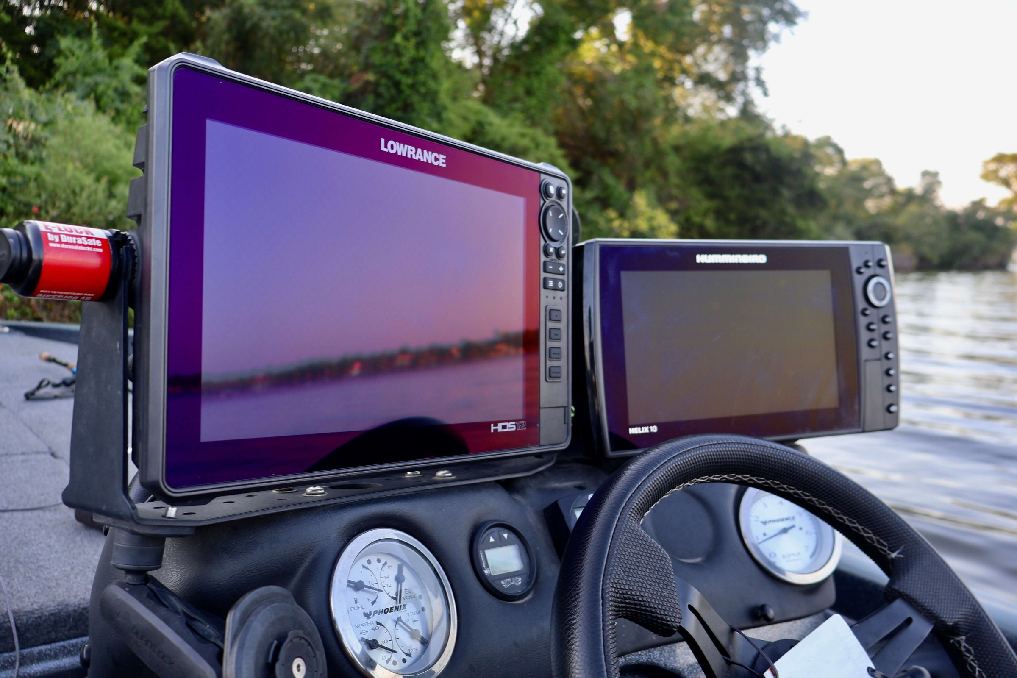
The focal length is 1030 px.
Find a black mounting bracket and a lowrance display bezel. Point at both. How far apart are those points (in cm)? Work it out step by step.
Black mounting bracket: pixel (106, 409), depth ~ 77.5 cm
Lowrance display bezel: pixel (161, 289), depth ~ 73.7 cm
Gap in the image plane ~ 10.3 cm
Depth gap = 77.5 - 73.7 = 3.8 cm
Straight-line distance = sqrt(gap in the image plane**2 + depth gap**2) = sqrt(10.3**2 + 3.8**2) = 11.0 cm
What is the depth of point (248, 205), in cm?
79.7
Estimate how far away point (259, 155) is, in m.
0.81
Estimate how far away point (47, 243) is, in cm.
70.6
